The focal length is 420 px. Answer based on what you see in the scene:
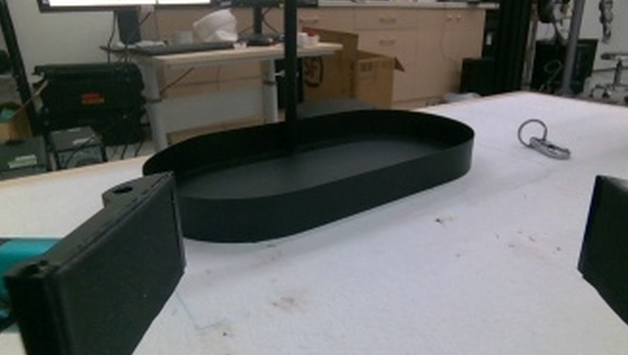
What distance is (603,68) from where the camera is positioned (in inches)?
159.27

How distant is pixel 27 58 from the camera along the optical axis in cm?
255.3

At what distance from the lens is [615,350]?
16.9 cm

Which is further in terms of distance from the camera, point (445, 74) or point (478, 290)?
point (445, 74)

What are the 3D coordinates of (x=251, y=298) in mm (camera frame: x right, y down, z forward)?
(-31, 60, 211)

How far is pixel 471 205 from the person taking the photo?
11.89 inches

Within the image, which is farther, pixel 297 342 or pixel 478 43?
pixel 478 43

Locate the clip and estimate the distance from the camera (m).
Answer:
[542, 141], 0.423 m

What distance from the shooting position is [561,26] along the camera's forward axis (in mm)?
3682

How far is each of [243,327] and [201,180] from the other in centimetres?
19.0

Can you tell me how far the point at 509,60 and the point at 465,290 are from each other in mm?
1438

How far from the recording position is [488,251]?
243 millimetres

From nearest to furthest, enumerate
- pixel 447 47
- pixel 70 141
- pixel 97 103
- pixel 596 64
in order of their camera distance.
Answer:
pixel 70 141 < pixel 97 103 < pixel 447 47 < pixel 596 64

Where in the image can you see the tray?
[336,205]

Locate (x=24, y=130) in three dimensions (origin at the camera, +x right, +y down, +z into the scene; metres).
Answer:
(-1.498, -0.246, 2.229)

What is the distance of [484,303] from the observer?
0.200m

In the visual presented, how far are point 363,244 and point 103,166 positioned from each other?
0.907ft

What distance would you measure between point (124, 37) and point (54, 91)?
1.024 metres

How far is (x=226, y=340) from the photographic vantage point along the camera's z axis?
18.5 cm
